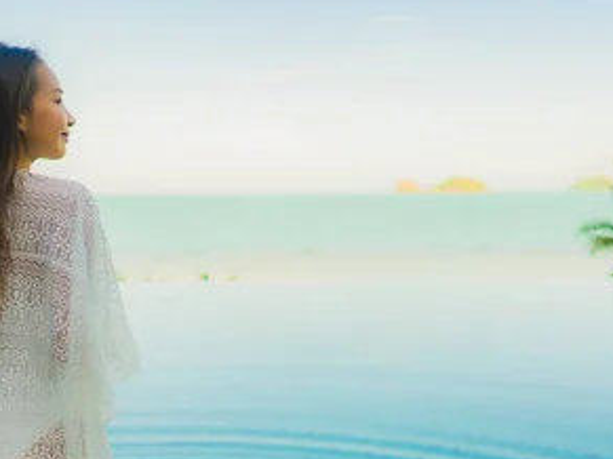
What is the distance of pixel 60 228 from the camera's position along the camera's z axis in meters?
1.41

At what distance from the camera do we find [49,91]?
4.64ft

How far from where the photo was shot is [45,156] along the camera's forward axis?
144 cm

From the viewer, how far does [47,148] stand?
56.4 inches

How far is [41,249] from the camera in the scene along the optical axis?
55.2 inches

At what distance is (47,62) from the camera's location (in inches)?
56.9

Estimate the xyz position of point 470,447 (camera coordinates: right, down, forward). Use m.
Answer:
(0.79, 1.06, 4.64)

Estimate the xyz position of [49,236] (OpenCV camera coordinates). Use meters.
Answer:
(-0.39, 0.01, 1.40)

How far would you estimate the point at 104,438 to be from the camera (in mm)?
1508

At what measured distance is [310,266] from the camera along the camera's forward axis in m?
28.9

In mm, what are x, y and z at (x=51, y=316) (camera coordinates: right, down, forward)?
(-393, 135, 1426)

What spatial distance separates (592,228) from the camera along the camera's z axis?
44.5 feet
